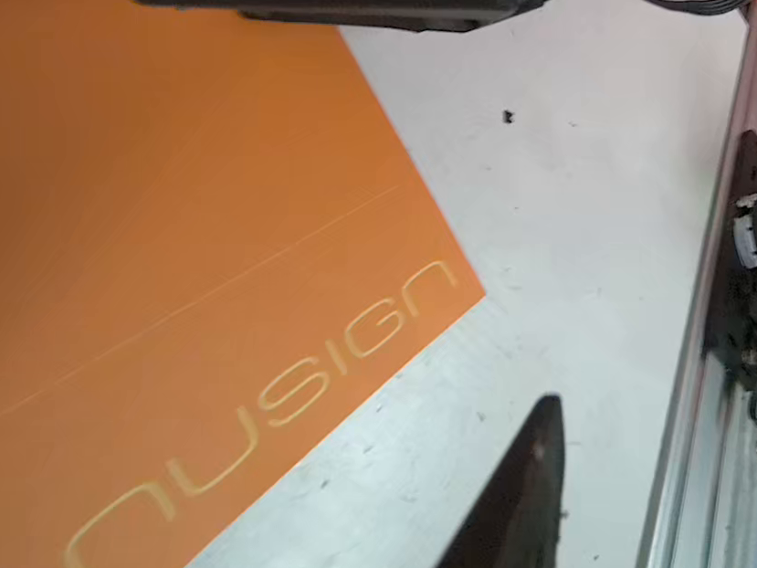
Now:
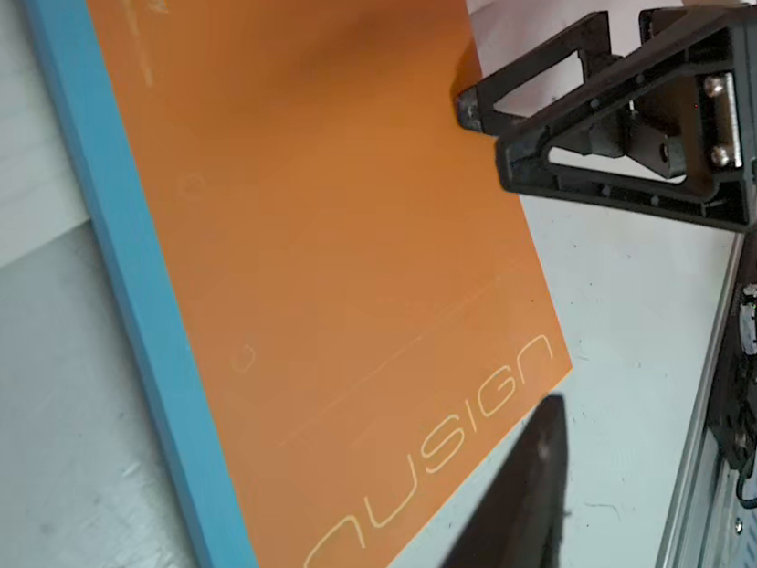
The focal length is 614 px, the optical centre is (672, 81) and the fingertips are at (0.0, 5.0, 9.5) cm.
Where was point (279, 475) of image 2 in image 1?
[15, 447]
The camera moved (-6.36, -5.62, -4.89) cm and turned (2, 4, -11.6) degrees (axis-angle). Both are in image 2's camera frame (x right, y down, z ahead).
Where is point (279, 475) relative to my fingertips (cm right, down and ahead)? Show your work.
Same point in image 1: (15, 447)
Lens distortion: small
Corrected for the turn = (15, 447) rotated by (-2, -4, 11.6) degrees = (-171, 350)
Disparity in x = -171 − 279 = -450 px
Pixels from centre = -171 − 672 = -843 px
Depth = (focal length × move right − pixels from centre × move ahead) ÷ disparity = (614 × (-6.36) − (-843) × (-4.89)) ÷ (-450) = (-3905.04 − 4122.27) ÷ (-450) = -8027.31 ÷ (-450) = 17.8 cm
Right of the camera ≈ -11.4 cm
Down from the camera ≈ 10.7 cm
Offset = (right, down, depth) − fingertips = (-11.4, 10.7, 17.8) − (0.0, 5.0, 9.5) = (-11.4, 5.7, 8.3) cm
If I closed now, would that point be between the fingertips? no
